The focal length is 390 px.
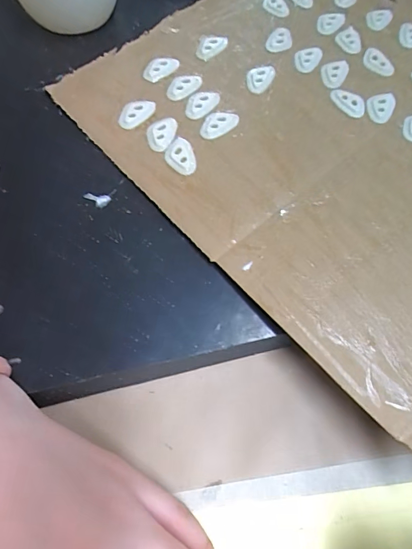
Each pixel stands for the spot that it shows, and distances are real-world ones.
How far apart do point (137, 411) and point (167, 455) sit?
0.03m

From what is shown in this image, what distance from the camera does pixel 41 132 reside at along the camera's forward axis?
0.25 meters

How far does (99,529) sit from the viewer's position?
0.14 m

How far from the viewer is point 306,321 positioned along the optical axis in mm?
192

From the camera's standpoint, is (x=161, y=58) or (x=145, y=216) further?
(x=161, y=58)

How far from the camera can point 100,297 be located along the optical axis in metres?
0.20

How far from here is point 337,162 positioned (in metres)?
0.23

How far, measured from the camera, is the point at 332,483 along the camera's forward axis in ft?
0.64

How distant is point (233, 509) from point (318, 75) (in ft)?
0.86

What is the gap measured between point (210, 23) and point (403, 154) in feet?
0.52

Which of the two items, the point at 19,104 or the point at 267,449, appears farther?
the point at 19,104

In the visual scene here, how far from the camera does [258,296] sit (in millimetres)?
197

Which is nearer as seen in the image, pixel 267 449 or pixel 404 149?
pixel 267 449

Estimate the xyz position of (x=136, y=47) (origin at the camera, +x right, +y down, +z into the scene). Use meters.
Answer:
(-0.047, -0.153, 0.266)

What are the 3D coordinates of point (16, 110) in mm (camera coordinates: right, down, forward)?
(-120, -104, 250)

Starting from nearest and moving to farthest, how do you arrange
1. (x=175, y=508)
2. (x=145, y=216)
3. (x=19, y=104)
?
(x=175, y=508) < (x=145, y=216) < (x=19, y=104)

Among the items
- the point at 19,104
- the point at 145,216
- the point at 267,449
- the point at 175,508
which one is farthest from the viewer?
the point at 19,104

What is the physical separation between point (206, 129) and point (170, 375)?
5.71 inches

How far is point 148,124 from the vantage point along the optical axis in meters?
0.24

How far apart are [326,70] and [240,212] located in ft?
0.41

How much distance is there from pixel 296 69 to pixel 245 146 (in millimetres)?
74

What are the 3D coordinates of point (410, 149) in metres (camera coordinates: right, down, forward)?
(0.122, -0.075, 0.235)

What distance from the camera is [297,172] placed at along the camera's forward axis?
8.96 inches
